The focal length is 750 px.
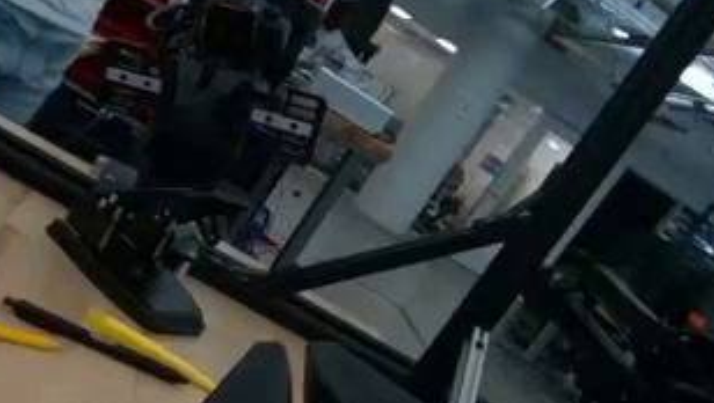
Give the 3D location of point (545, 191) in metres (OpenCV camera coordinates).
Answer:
(0.188, -0.009, 0.807)

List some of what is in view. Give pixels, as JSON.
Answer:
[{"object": "thin slit", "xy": [297, 378]}]

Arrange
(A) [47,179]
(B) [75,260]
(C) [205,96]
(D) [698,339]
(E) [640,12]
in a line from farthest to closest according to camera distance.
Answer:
(E) [640,12]
(D) [698,339]
(A) [47,179]
(B) [75,260]
(C) [205,96]

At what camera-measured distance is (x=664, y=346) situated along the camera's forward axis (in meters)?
0.862

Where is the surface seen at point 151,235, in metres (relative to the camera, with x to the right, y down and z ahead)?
(-0.182, 0.030, 0.645)

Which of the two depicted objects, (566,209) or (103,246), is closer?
(103,246)

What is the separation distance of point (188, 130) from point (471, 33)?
15.308ft

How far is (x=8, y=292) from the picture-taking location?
1.637 feet

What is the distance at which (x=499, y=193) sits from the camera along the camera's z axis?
5.043 m

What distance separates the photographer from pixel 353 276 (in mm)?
789

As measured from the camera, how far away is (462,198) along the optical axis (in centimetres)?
506.1

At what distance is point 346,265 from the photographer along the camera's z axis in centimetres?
79.3

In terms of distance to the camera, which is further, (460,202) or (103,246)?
(460,202)

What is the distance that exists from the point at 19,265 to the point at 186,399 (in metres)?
0.168

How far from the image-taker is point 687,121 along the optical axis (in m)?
5.044

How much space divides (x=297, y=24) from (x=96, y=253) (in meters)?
0.257

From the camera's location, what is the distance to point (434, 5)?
16.370ft

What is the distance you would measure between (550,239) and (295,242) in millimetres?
1753
